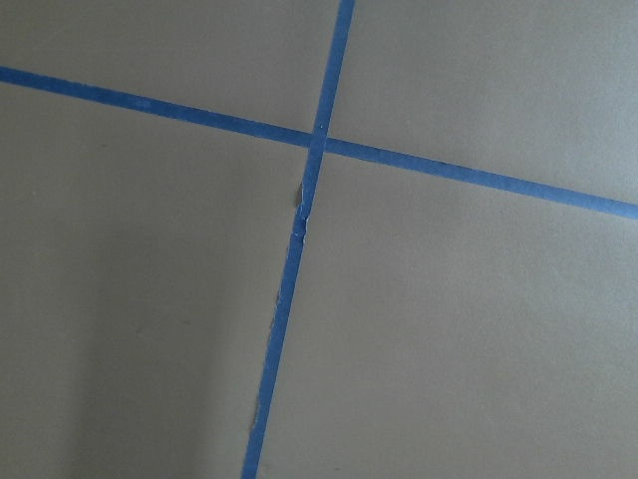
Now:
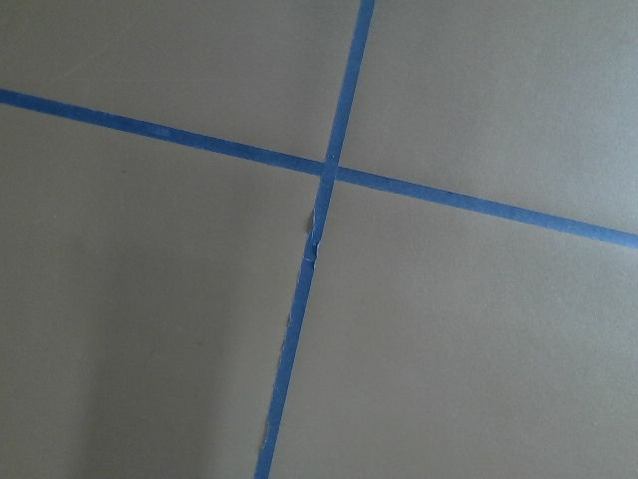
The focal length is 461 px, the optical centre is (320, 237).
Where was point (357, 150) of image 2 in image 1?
[346, 120]
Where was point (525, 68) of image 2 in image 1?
[521, 32]
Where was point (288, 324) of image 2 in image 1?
[277, 301]
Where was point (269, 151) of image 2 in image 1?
[255, 122]
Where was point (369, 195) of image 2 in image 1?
[359, 166]
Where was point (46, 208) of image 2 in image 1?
[24, 184]
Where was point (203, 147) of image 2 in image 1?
[186, 118]
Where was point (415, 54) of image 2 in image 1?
[405, 18]
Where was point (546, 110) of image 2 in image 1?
[543, 76]
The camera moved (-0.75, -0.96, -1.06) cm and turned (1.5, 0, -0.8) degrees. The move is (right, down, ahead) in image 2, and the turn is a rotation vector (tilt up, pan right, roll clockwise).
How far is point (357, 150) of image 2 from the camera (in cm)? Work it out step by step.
In image 1: (346, 120)
Lens distortion: small
With the camera's turn undone = (346, 120) rotated by (-1.5, 0, 0.8) degrees = (347, 133)
Parallax in y = 133 - 150 = -17 px
Pixels from centre = 133 - 237 = -104 px
Depth = (focal length · move down - pixels from centre · move ahead) / parallax = (461 · (-0.96) - (-104) · (-1.06)) / (-17) = (-442.56 - 110.24) / (-17) = -552.8 / (-17) = 32.5 cm
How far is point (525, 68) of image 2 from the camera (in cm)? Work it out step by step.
In image 1: (521, 32)
Lens distortion: small
With the camera's turn undone = (521, 32) rotated by (-1.5, 0, 0.8) degrees = (521, 49)
Parallax in y = 49 - 68 = -19 px
Pixels from centre = 49 - 237 = -188 px
Depth = (focal length · move down - pixels from centre · move ahead) / parallax = (461 · (-0.96) - (-188) · (-1.06)) / (-19) = (-442.56 - 199.28) / (-19) = -641.84 / (-19) = 33.8 cm
